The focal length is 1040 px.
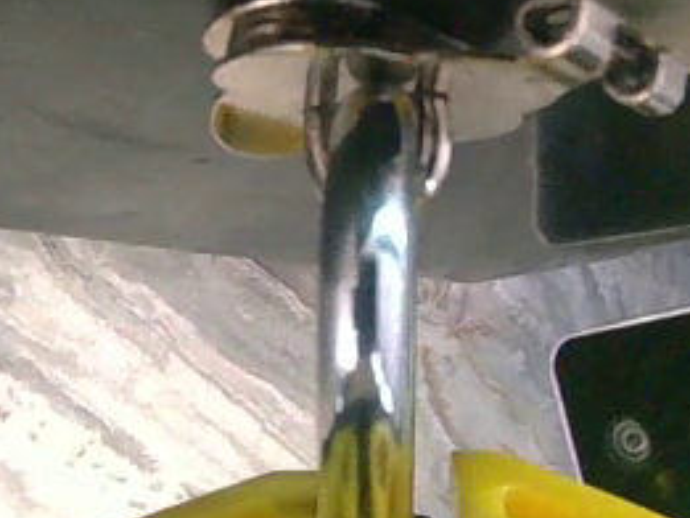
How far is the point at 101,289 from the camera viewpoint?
14.7 cm

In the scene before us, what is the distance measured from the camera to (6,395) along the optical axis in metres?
0.14

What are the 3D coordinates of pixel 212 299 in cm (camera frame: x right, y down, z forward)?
(-2.1, 0.6, 16.5)

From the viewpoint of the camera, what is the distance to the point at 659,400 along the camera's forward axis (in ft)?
0.60

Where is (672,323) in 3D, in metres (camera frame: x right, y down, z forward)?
(0.057, 0.011, 0.181)

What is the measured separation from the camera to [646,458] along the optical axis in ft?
0.61

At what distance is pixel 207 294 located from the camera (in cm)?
16.4

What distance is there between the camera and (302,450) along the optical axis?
18.2 centimetres

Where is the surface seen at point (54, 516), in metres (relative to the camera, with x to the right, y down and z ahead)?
(-0.038, 0.033, 0.141)

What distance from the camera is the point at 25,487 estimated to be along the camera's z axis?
137 millimetres

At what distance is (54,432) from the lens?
0.462 feet

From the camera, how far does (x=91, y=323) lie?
0.477ft
